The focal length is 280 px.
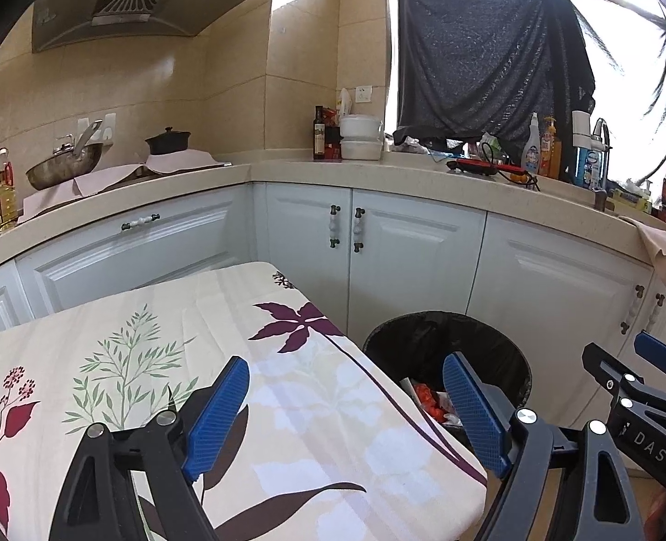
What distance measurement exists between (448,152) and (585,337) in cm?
85.2

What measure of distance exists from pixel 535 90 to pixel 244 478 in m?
1.390

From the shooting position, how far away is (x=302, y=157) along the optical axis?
1.125 meters

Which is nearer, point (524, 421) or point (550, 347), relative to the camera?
point (524, 421)

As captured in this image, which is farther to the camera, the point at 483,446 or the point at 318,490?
the point at 318,490

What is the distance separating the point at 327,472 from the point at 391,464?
4.9 centimetres

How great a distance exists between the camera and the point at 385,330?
0.467 metres

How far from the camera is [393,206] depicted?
65.1cm

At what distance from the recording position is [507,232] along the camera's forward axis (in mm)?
505

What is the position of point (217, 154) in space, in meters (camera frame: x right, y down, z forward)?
(-0.544, -0.550, 1.164)

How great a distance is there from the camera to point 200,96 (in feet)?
3.624

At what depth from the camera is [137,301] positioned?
39.3cm

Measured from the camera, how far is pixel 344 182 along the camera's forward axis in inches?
27.26

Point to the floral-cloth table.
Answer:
(181, 307)

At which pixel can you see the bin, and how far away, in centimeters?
(479, 325), 46.2 centimeters

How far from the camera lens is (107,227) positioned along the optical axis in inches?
21.60

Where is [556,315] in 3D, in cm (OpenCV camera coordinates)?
(49.6, 9.4, 47.5)

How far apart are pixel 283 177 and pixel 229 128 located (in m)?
0.536

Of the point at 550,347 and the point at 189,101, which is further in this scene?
the point at 189,101
